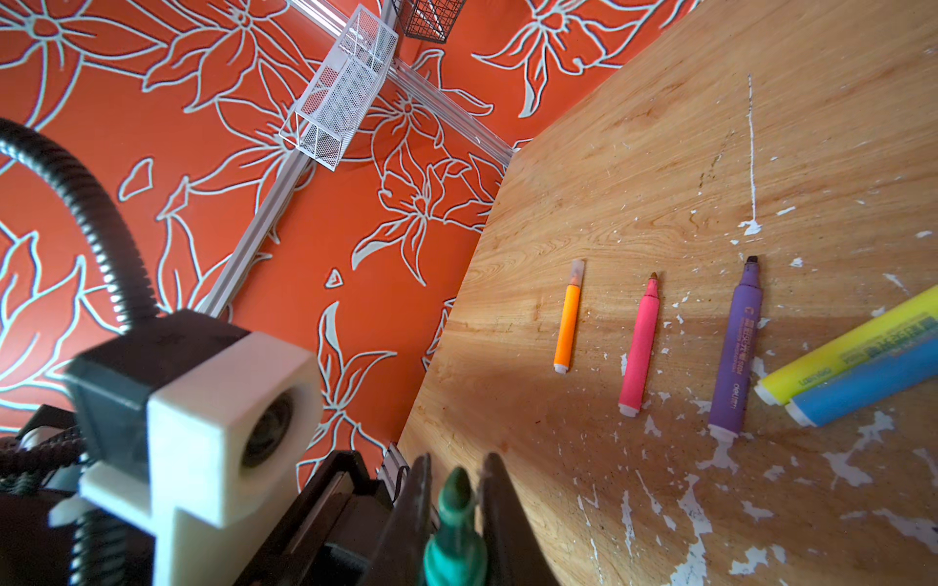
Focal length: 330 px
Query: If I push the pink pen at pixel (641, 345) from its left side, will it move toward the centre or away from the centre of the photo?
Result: away from the centre
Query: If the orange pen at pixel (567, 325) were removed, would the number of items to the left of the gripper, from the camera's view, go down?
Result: no
